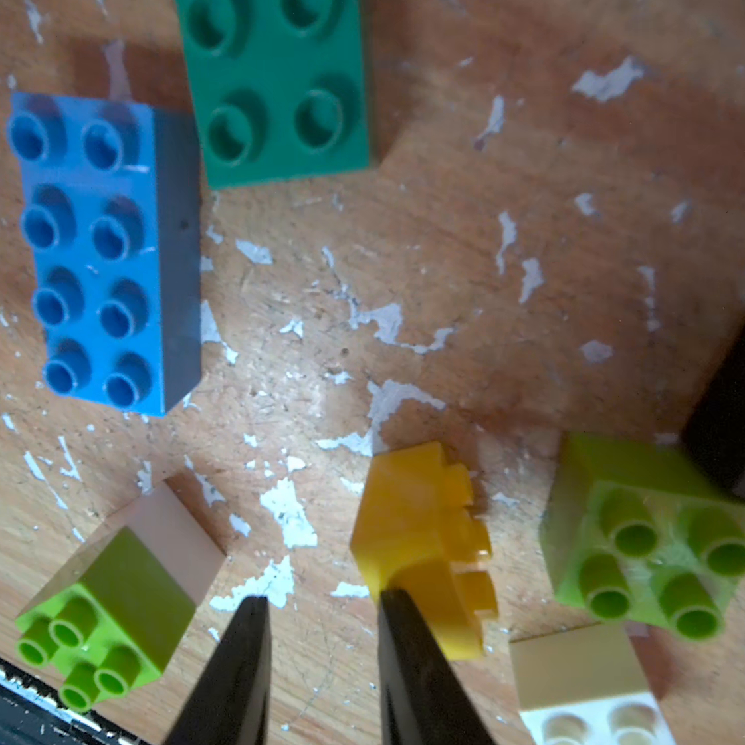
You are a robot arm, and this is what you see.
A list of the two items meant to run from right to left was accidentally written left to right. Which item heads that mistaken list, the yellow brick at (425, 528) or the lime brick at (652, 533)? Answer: the yellow brick
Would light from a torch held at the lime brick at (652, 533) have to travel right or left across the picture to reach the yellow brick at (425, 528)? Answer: left
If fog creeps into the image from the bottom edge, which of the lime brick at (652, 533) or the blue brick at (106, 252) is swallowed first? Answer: the lime brick
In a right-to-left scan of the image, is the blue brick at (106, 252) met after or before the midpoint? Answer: after
